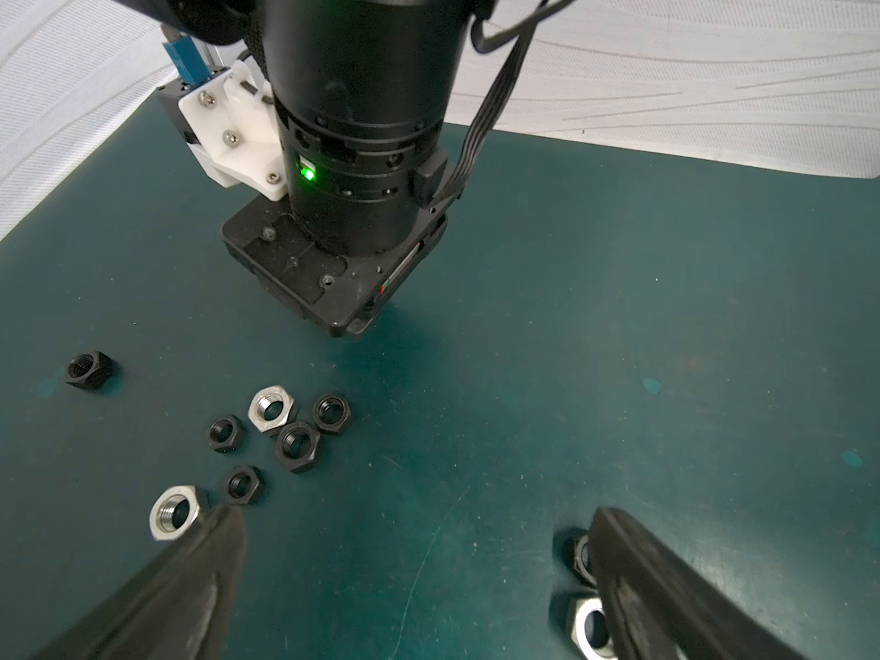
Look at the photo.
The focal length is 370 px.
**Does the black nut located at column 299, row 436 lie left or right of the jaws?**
Left

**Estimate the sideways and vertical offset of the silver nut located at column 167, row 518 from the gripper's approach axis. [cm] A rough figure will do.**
Left: 13 cm / down: 8 cm

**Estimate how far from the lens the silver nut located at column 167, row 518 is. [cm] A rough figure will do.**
Approx. 19 cm

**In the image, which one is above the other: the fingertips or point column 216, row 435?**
Point column 216, row 435

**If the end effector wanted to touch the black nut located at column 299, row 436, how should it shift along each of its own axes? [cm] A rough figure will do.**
Left: 7 cm / down: 6 cm / forward: 10 cm

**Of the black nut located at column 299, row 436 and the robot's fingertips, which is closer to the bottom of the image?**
The robot's fingertips

